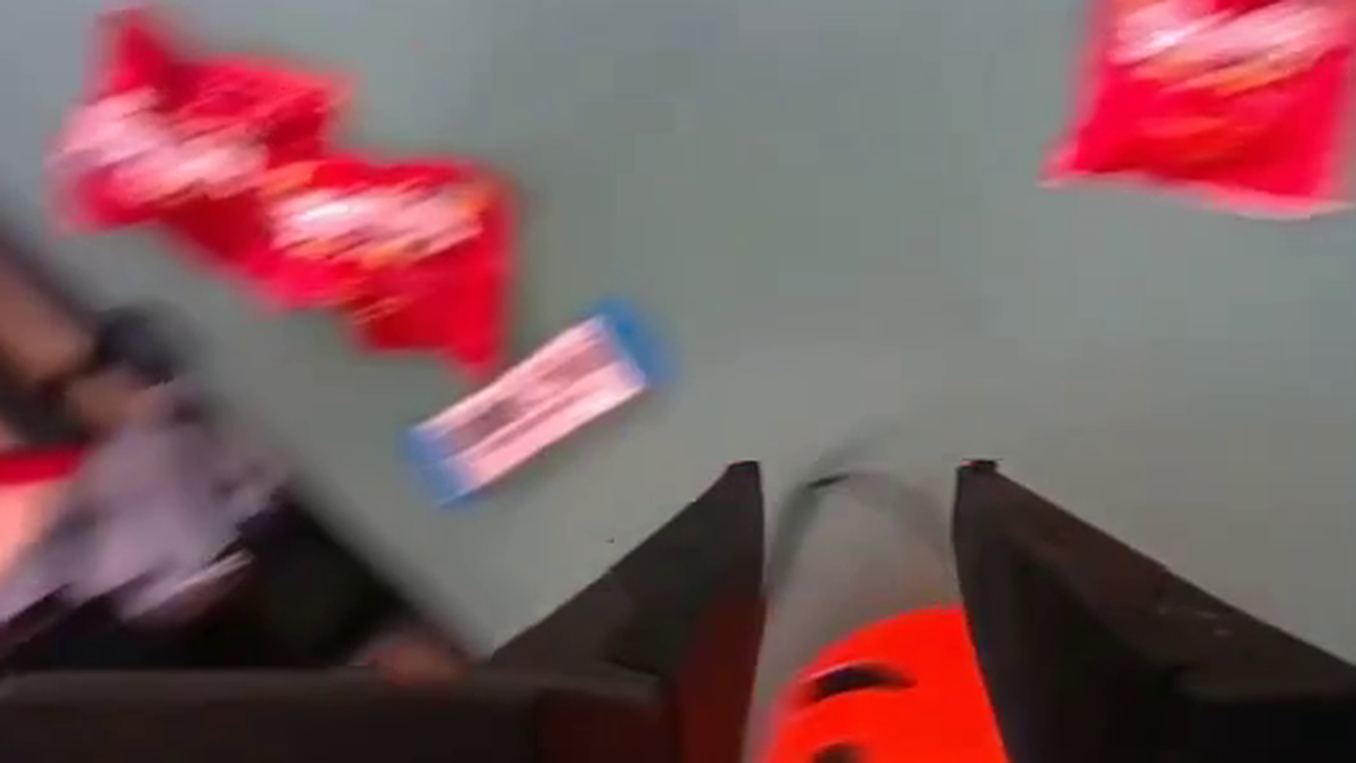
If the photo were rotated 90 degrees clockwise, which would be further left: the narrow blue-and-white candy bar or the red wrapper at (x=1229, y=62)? the narrow blue-and-white candy bar
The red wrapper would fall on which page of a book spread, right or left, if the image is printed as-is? right
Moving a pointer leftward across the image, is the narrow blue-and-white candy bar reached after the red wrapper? yes
